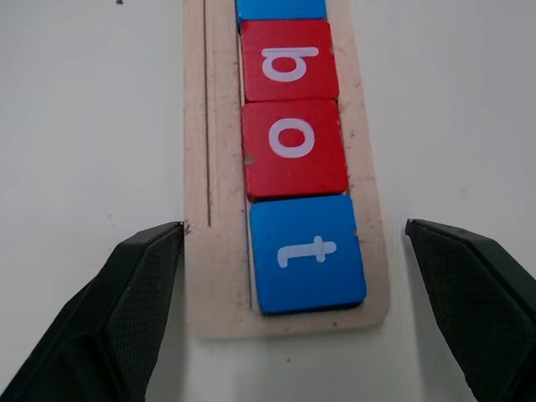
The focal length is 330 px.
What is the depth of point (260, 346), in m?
0.10
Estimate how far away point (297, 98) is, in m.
0.10
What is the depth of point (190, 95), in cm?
11.1
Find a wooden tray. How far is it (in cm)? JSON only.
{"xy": [222, 306], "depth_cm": 9.4}
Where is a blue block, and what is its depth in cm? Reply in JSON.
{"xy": [304, 239], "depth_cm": 9.3}
